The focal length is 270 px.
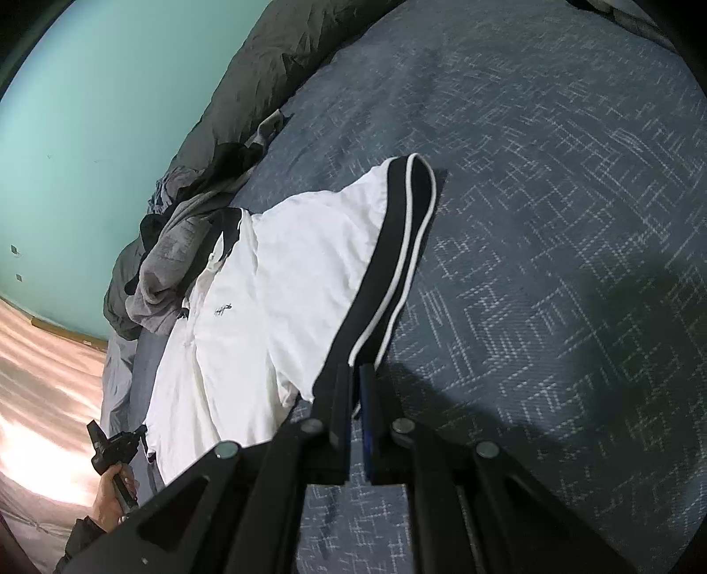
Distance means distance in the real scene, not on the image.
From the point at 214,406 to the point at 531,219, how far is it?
0.32 m

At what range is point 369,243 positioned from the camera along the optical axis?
165 mm

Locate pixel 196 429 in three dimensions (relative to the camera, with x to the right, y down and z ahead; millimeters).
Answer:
(-195, 157, 271)

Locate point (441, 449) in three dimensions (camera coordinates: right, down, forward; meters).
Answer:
(0.027, 0.045, 0.072)

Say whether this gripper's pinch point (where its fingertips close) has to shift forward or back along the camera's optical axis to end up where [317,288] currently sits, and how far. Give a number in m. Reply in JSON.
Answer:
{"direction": "forward", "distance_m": 0.059}

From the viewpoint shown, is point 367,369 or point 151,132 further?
point 151,132

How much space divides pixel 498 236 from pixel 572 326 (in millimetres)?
58

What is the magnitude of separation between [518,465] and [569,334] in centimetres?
5.6

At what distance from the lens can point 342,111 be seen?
0.32 metres

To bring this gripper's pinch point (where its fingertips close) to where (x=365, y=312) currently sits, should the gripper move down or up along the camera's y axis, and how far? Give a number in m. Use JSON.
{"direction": "up", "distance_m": 0.031}

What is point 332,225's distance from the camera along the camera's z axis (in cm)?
19.2

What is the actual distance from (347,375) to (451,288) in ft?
0.22

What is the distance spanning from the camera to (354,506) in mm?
126

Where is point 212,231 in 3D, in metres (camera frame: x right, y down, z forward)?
(-0.293, -0.150, 0.501)

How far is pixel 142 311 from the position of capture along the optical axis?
0.49 meters

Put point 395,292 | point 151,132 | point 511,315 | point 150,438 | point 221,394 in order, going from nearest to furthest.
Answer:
point 511,315, point 395,292, point 221,394, point 150,438, point 151,132

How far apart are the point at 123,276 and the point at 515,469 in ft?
4.92

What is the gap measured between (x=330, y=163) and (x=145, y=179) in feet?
3.82

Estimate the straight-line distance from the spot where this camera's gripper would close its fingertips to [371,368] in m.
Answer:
0.01

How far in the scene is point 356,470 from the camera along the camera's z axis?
0.13 metres

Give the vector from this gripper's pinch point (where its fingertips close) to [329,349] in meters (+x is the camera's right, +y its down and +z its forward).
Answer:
(-0.015, -0.009, 0.029)

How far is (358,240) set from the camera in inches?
6.72

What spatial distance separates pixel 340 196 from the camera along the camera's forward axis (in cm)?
19.6

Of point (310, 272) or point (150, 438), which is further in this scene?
point (150, 438)

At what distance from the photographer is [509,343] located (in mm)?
103

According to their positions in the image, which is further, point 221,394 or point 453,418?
point 221,394

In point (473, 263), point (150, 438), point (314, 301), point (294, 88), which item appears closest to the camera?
point (473, 263)
